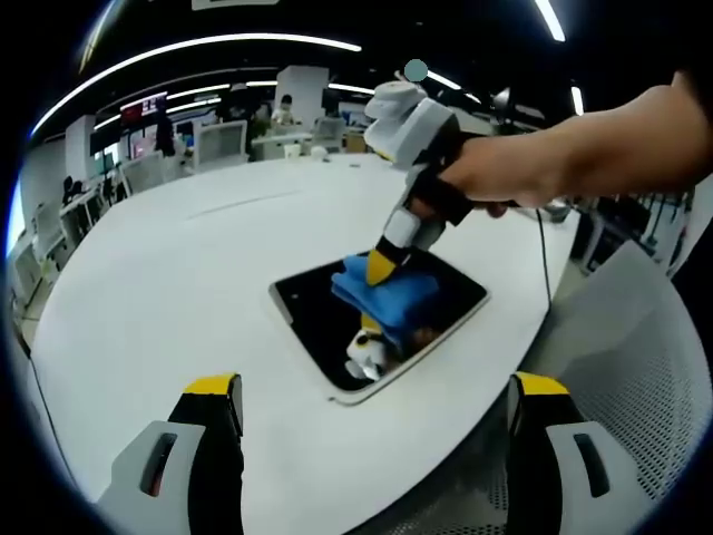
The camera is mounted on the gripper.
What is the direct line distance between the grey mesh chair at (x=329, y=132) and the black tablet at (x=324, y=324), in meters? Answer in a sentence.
They're about 3.512m apart.
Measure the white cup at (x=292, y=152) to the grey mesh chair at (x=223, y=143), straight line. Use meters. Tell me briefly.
roughly 1.174m
